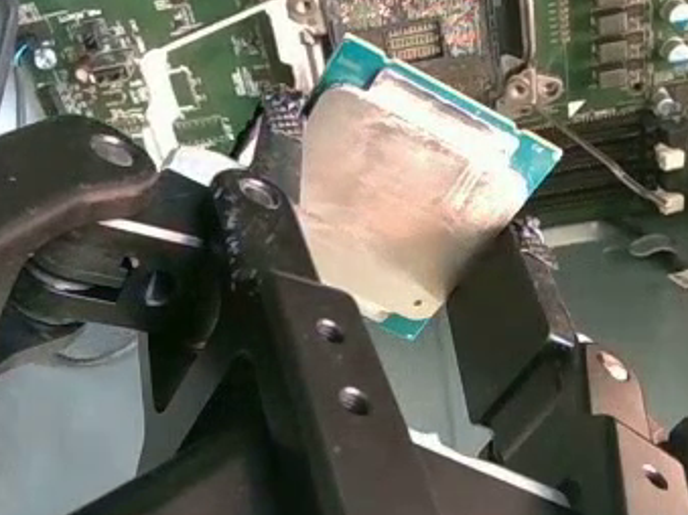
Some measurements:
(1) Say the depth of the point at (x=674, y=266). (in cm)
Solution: approx. 30.9 cm
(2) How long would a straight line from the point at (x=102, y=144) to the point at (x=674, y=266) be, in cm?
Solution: approx. 26.0 cm
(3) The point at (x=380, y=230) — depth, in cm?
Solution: approx. 15.0 cm
